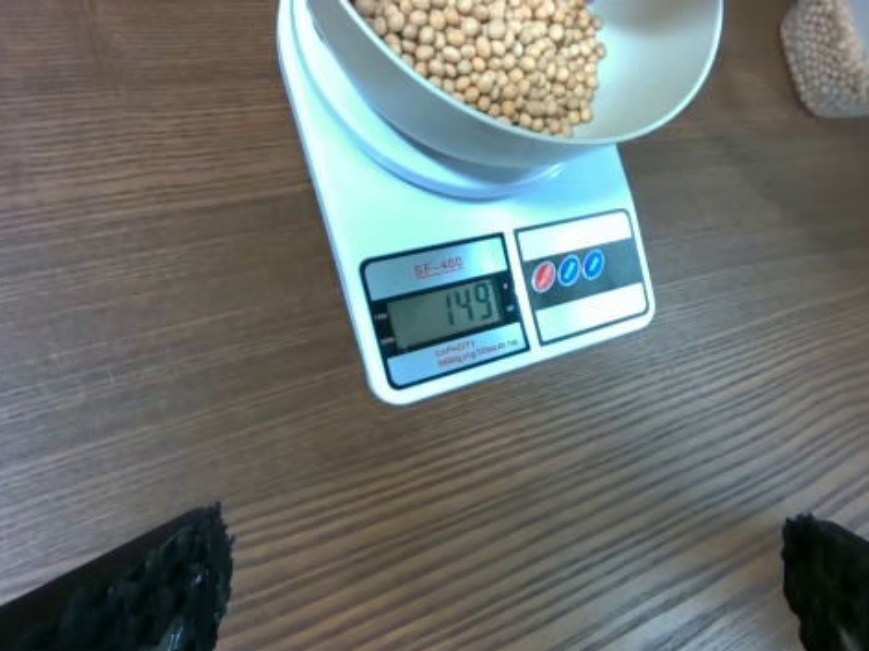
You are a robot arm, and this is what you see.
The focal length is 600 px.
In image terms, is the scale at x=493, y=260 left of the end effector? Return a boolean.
True

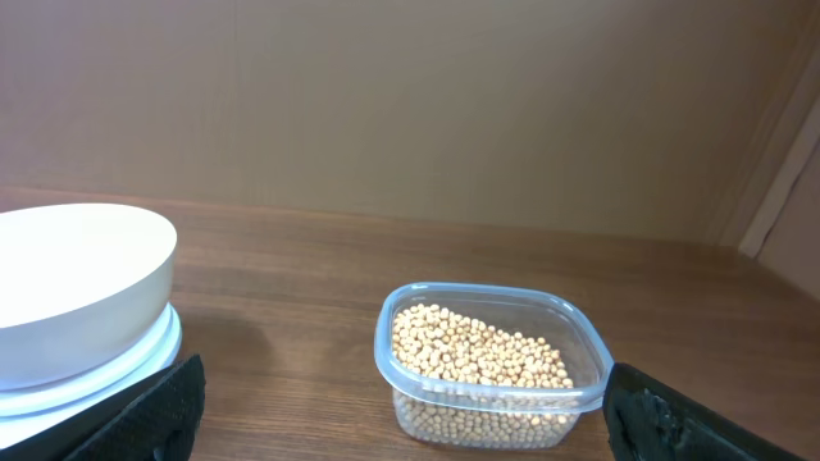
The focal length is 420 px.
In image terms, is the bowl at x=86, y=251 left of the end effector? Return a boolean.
True

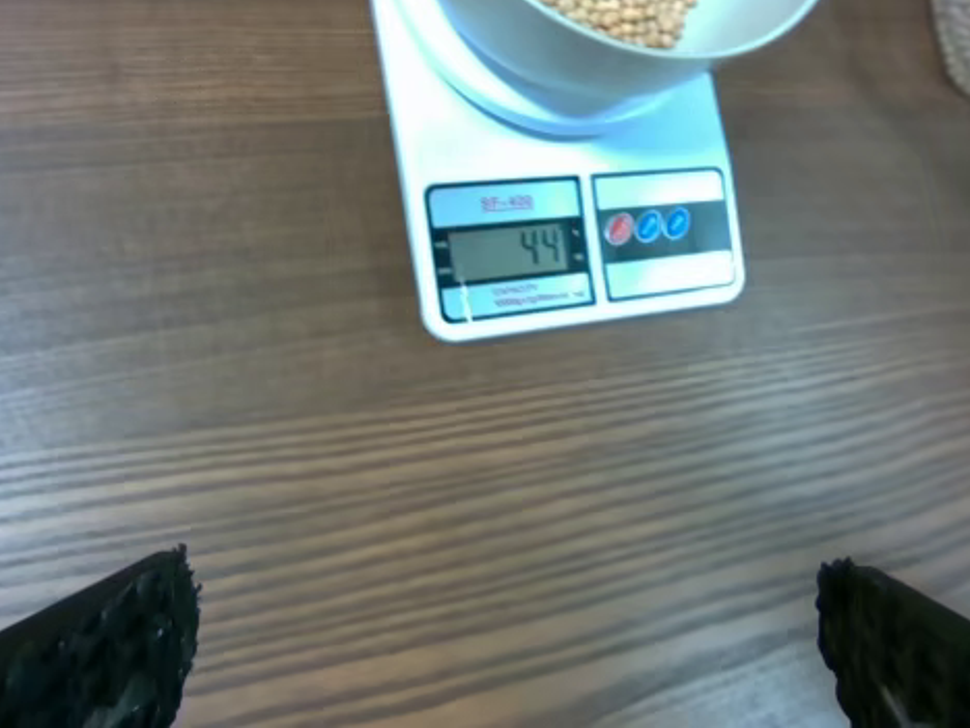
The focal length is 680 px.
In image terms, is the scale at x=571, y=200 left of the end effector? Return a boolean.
False

